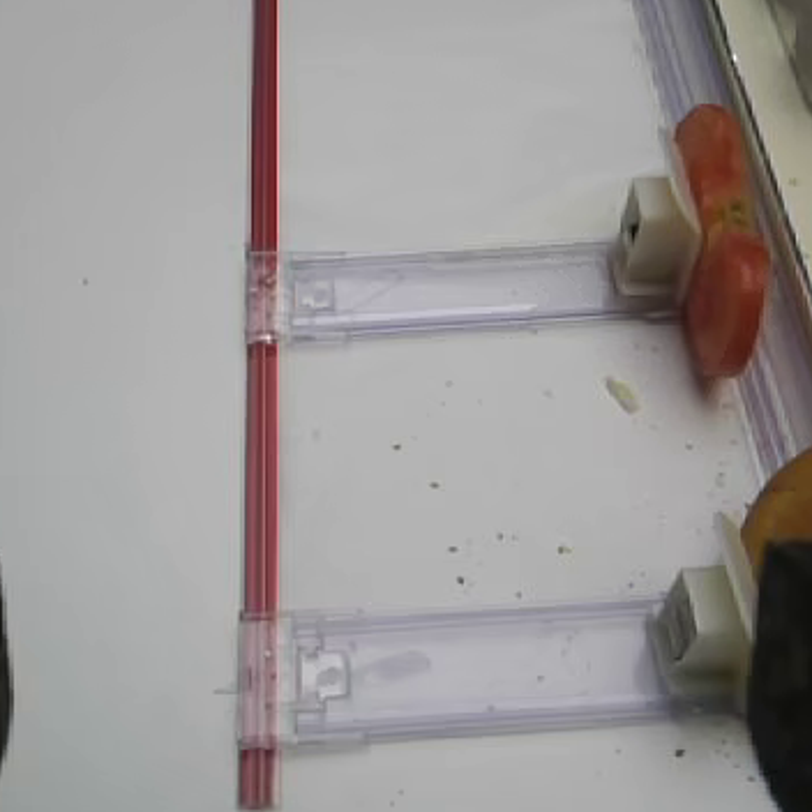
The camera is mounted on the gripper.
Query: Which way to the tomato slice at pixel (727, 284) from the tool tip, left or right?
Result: Pretty sure it's right.
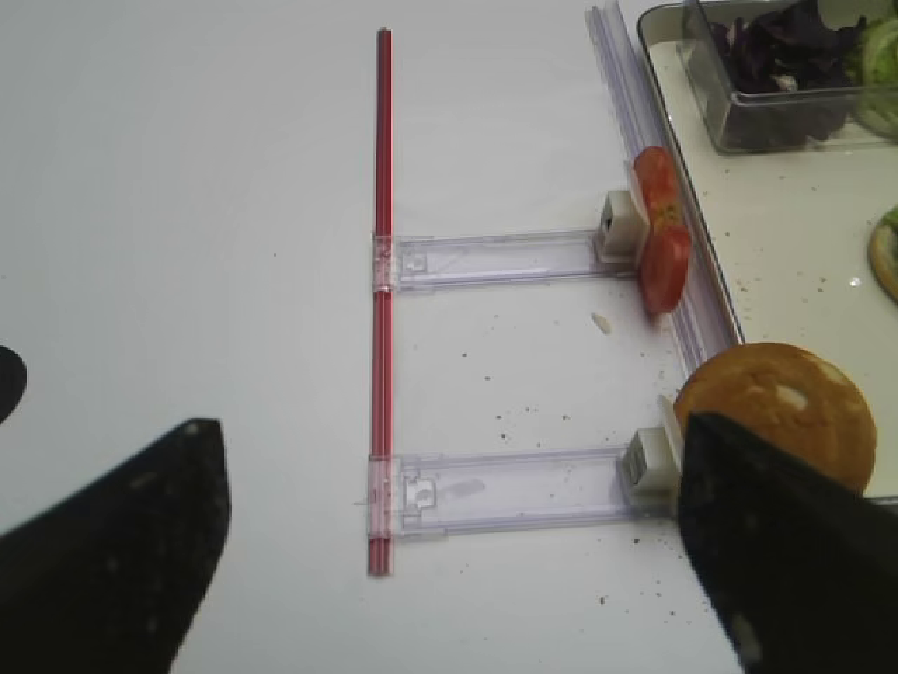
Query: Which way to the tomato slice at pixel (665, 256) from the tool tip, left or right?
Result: Pretty sure it's right.
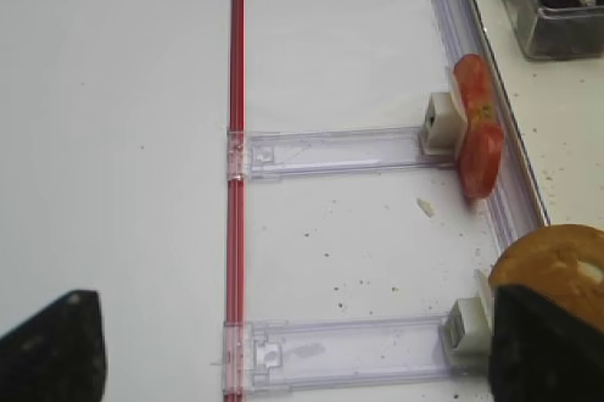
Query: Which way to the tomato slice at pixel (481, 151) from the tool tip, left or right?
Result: Pretty sure it's right.
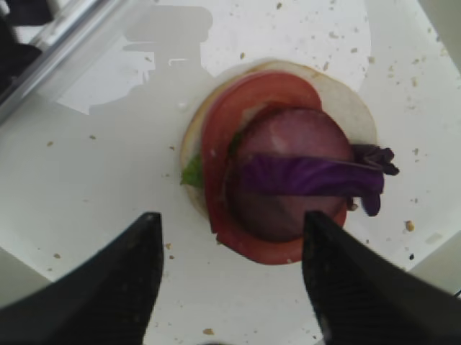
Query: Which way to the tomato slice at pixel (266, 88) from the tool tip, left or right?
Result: Pretty sure it's right.
